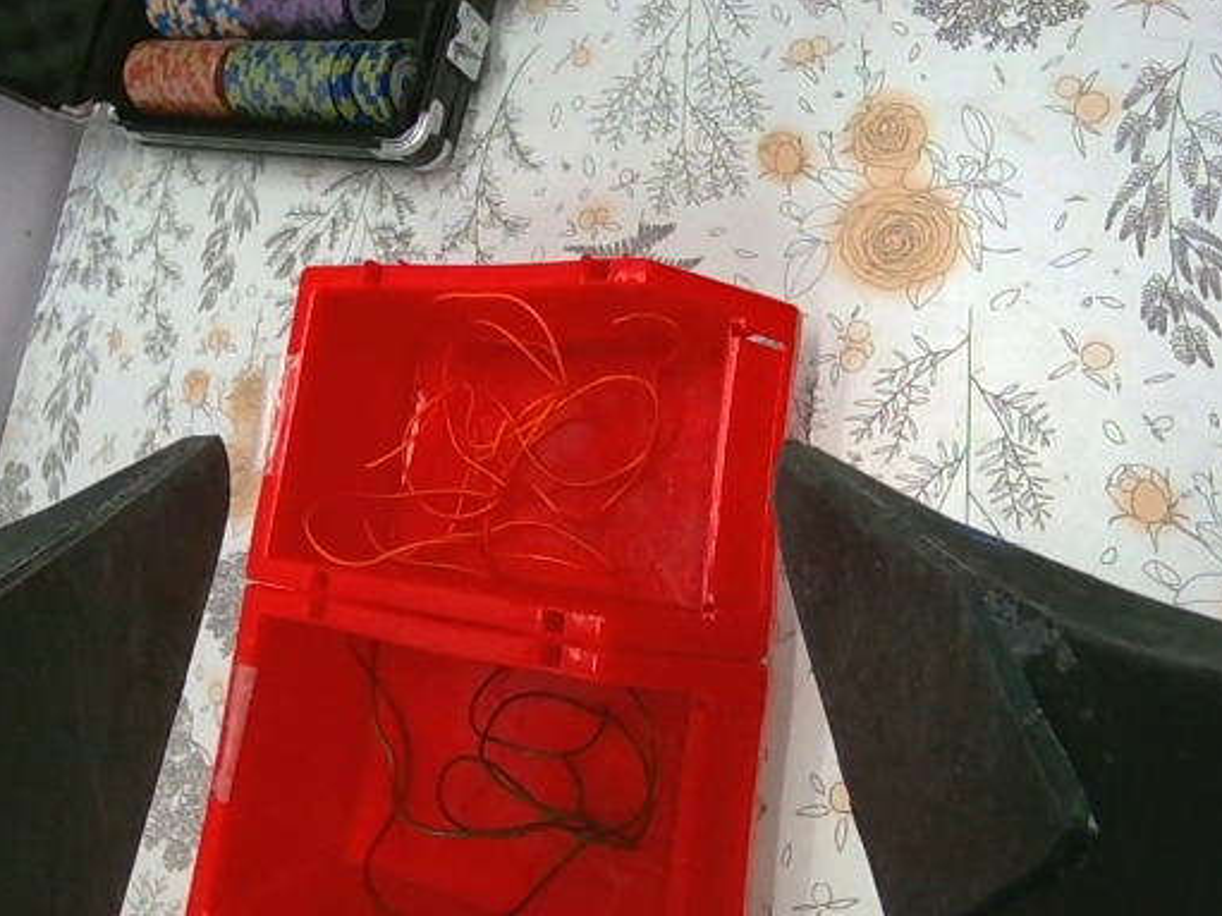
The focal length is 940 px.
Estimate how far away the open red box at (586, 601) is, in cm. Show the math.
True size ≈ 18.2 cm
Edge pixels: (246, 573), (771, 617)
Size in the image = sqrt((771 - 246)^2 + (617 - 573)^2) = 527 px
Depth = focal length * true size / size in the image = 940 * 18.2 / 527 = 32.5 cm
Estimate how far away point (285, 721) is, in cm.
34.0
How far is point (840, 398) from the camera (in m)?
0.34
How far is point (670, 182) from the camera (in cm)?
39.0
